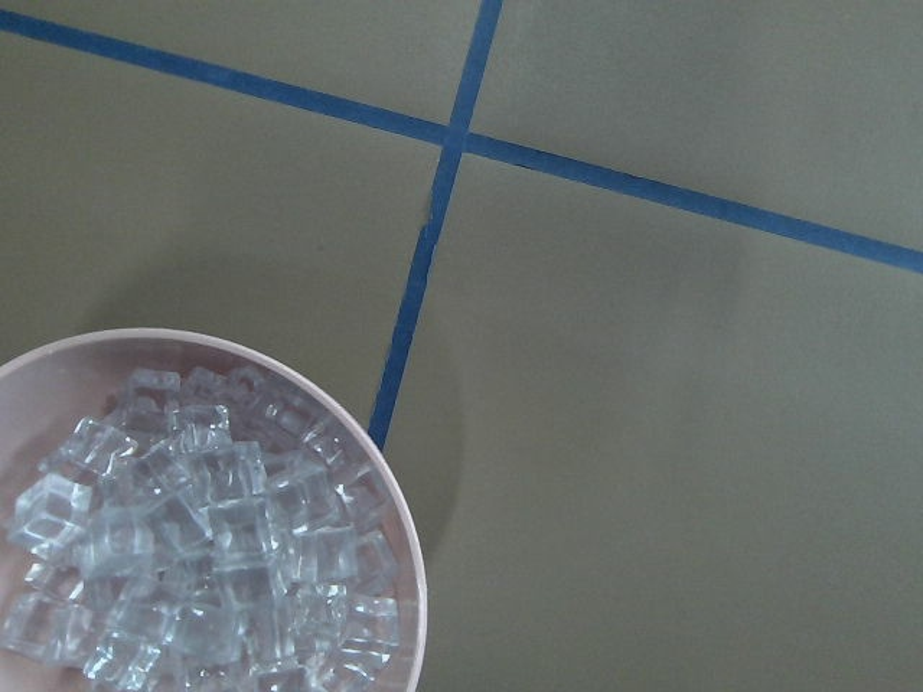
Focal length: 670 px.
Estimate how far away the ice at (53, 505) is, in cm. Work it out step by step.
Real size ≈ 3.2 cm
Edges: (34, 553), (65, 479)
Size in pixels = sqrt((65 - 34)^2 + (553 - 479)^2) = 80 px
Distance = focal length * real size / size in pixels = 670 * 3.2 / 80 = 26.8 cm
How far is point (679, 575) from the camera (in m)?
0.34
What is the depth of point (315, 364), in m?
0.33
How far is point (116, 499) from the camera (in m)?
0.27
